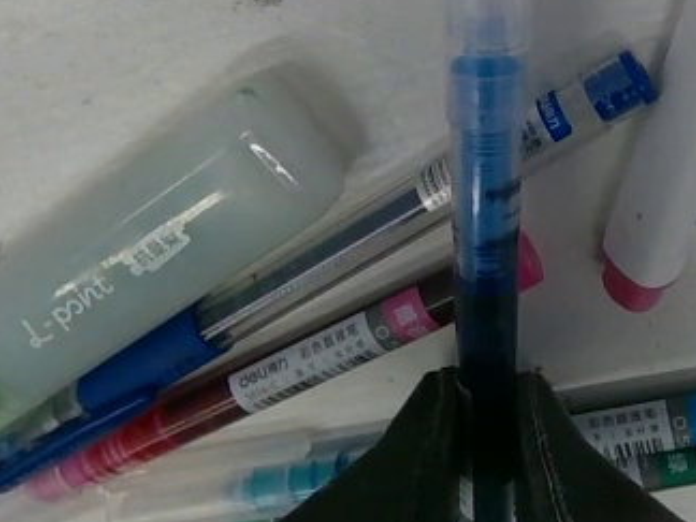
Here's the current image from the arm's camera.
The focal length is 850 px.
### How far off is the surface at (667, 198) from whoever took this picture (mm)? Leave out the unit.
119

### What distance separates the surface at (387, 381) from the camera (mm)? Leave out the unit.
158

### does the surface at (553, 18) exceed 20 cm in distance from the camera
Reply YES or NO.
NO

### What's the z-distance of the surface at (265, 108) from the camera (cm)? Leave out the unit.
12.5

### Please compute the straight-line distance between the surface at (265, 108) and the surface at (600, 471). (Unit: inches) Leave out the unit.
2.7

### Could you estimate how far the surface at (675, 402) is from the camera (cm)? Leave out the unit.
14.4

